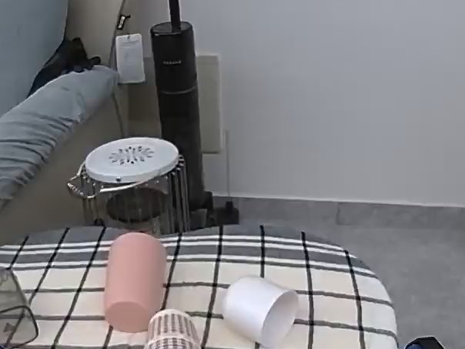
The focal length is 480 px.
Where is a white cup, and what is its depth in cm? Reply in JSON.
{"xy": [259, 310], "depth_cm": 47.8}
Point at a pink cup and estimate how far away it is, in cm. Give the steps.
Pixel: (135, 257)
Edges: (130, 332), (139, 232)
Apparent size = √((139 - 130)² + (332 - 232)²) = 100 px
True size ≈ 12.2 cm
Distance from the camera = focal length · true size / apparent size = 480 · 12.2 / 100 = 58.6 cm
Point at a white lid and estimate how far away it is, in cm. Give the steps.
Pixel: (130, 160)
Edges: (84, 167), (178, 153)
Apparent size = √((178 - 84)² + (167 - 153)²) = 95 px
True size ≈ 17.7 cm
Distance from the camera = focal length · true size / apparent size = 480 · 17.7 / 95 = 89.4 cm
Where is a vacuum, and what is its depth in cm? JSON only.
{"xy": [173, 48], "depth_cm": 112.5}
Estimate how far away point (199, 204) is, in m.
1.420
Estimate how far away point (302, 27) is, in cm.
129.8
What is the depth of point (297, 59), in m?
1.351
